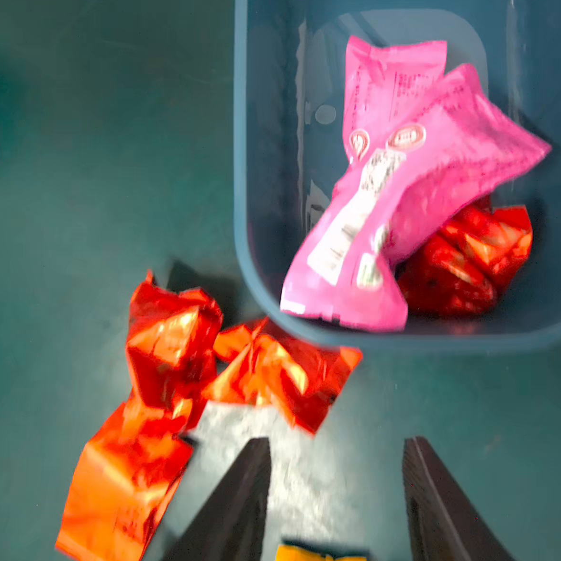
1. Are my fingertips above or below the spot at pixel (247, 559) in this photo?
The fingertips appear above the spot at pixel (247, 559) in the photo.
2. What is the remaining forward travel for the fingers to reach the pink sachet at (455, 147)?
The pink sachet at (455, 147) is 8 centimeters ahead.
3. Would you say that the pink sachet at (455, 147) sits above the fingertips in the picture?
Yes.
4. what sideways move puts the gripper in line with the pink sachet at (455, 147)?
From here, 5 centimeters right.
